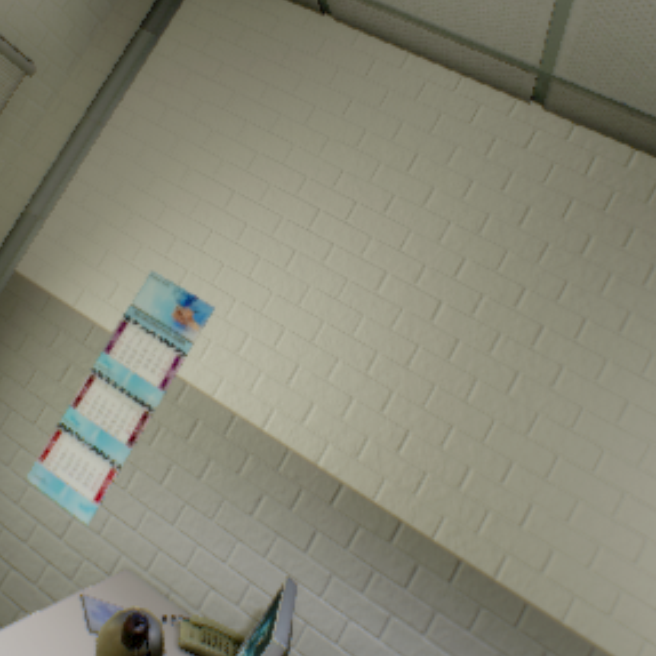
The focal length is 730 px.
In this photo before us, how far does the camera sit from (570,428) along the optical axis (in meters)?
2.81

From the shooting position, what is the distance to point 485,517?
283 cm

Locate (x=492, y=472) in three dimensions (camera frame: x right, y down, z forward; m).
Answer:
(0.60, 0.51, 2.85)

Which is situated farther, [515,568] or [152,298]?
[152,298]

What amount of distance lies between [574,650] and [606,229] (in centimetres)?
150

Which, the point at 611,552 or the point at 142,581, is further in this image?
the point at 142,581

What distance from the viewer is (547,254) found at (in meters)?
2.88

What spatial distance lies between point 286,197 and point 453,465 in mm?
1259

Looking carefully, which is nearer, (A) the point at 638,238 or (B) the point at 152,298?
(A) the point at 638,238

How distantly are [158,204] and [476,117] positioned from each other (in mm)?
1426

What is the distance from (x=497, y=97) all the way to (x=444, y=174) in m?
0.40

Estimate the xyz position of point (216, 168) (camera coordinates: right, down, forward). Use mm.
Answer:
(-500, -722, 3152)

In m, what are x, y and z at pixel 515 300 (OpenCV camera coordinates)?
(0.72, -0.13, 2.89)

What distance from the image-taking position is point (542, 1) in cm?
219

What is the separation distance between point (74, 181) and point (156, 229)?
0.48 m

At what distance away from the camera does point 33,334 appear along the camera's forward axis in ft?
10.5

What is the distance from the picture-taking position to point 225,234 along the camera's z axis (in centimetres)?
311

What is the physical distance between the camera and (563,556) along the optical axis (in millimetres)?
2781

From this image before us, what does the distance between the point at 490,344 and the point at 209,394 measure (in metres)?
1.14

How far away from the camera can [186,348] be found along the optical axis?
3082 millimetres

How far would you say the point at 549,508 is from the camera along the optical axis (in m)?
2.80
